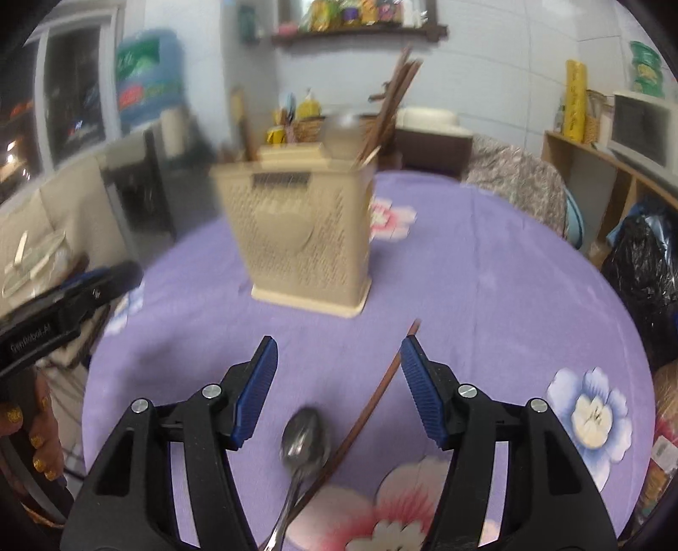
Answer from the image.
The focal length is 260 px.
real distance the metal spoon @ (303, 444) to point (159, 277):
33 centimetres
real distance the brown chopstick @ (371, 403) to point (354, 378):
3 centimetres
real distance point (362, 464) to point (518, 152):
80 centimetres
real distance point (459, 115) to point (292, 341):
114 centimetres
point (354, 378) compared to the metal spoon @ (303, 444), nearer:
the metal spoon @ (303, 444)
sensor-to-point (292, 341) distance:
24 centimetres
